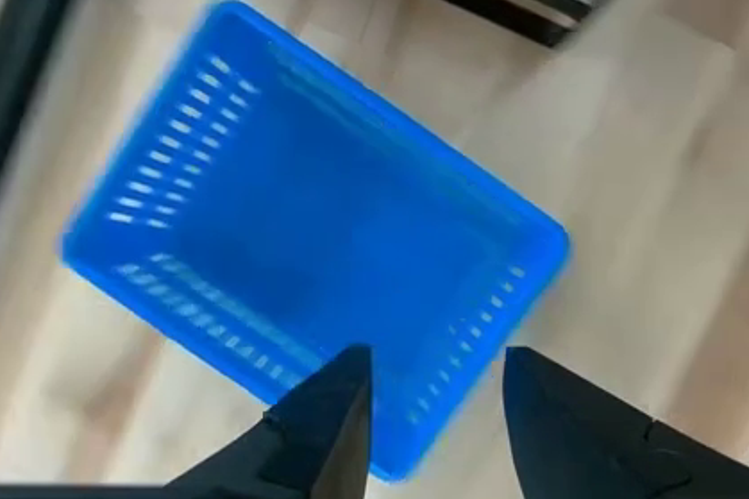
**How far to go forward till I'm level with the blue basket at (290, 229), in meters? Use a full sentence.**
Counting only the direction the gripper points, the blue basket at (290, 229) is ahead of the jaw tips by 0.158 m.

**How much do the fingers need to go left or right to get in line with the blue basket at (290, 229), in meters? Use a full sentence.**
To be in line with the blue basket at (290, 229), the fingertips should slide 0.059 m left.

